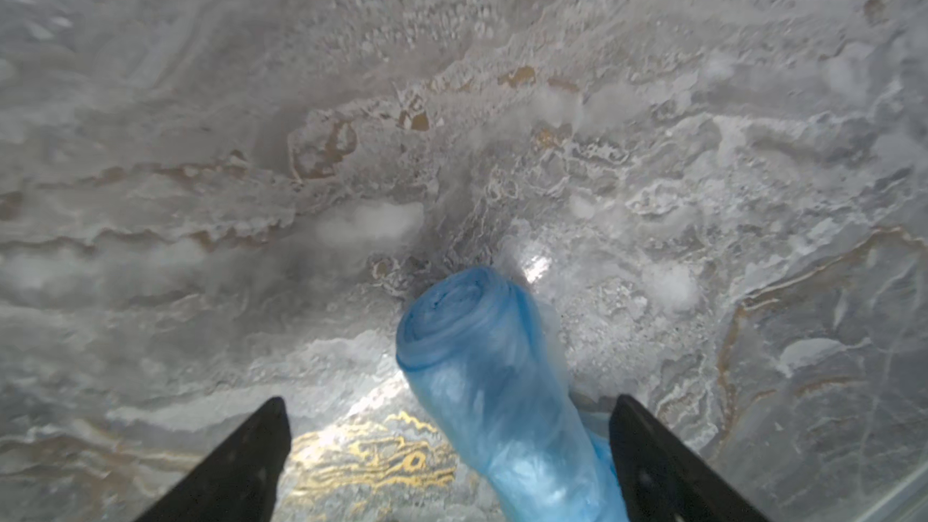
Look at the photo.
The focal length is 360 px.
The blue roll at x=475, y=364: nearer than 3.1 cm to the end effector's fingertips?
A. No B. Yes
B. Yes

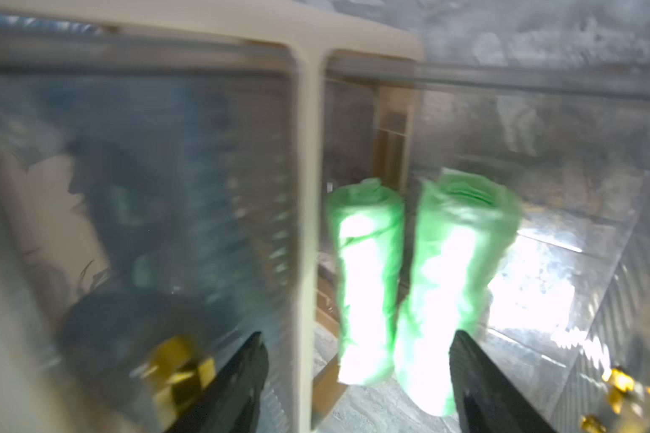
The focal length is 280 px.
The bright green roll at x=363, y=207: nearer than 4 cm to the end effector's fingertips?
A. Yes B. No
B. No

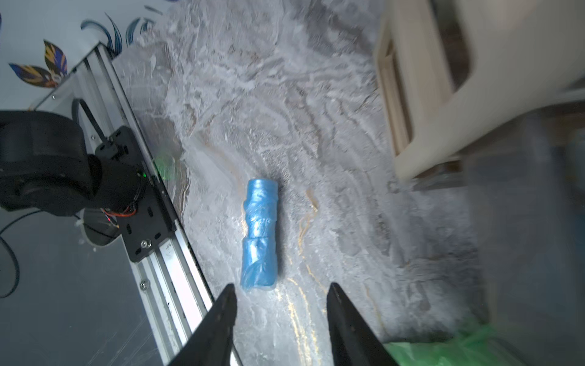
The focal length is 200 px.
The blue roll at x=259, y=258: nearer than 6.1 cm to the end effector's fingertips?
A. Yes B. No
B. No

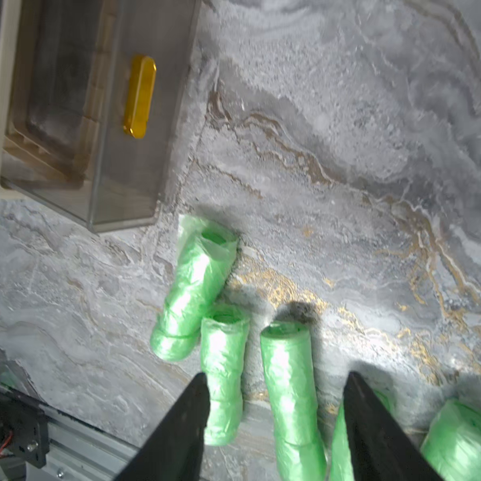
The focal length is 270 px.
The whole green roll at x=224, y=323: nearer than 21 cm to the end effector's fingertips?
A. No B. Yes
B. Yes

